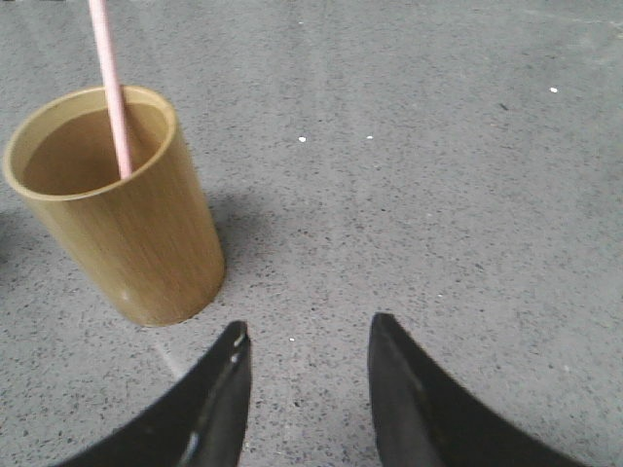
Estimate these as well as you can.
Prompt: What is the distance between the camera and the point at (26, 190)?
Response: about 21.2 centimeters

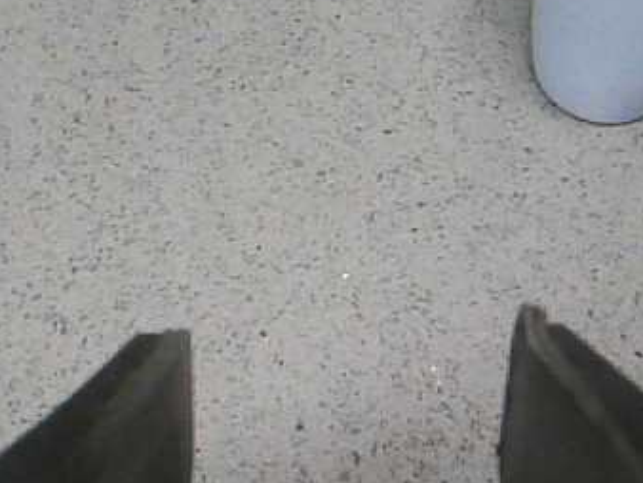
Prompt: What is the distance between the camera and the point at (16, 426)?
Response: about 29.6 centimeters

